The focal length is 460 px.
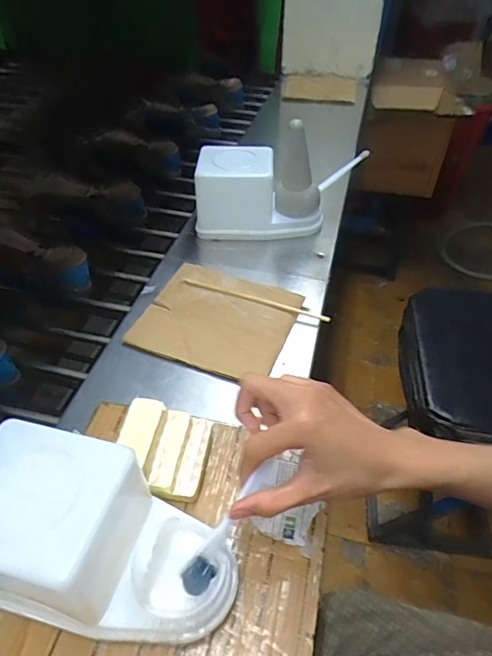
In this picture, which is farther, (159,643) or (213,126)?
(213,126)

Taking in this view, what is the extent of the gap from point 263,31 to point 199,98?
0.256m

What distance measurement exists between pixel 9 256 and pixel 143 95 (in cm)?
64.7

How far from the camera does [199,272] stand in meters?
0.625

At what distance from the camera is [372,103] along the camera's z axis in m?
1.333

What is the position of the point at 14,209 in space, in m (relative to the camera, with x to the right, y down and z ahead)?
(-0.398, -0.203, 0.788)

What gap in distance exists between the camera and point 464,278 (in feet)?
6.856

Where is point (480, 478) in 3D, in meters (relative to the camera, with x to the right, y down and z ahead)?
(0.168, 0.107, 0.329)

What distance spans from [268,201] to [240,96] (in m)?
0.675

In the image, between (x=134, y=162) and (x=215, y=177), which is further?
(x=134, y=162)

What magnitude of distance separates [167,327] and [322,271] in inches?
9.41

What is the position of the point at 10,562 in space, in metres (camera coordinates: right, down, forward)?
(-0.139, 0.138, 0.270)

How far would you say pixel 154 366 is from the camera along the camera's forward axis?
0.518m

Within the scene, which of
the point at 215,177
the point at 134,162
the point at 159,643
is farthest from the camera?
the point at 134,162

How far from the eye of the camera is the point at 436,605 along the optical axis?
1072 mm

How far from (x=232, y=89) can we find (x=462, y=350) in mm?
824

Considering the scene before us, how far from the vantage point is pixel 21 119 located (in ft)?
4.123

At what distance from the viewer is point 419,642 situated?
416 mm

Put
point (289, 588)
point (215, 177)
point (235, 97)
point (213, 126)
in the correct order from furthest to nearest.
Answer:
1. point (235, 97)
2. point (213, 126)
3. point (215, 177)
4. point (289, 588)

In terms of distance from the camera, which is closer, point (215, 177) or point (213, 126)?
point (215, 177)

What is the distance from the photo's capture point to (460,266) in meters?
2.129

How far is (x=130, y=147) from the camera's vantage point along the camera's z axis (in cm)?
90.1

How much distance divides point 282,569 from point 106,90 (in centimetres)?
121.1
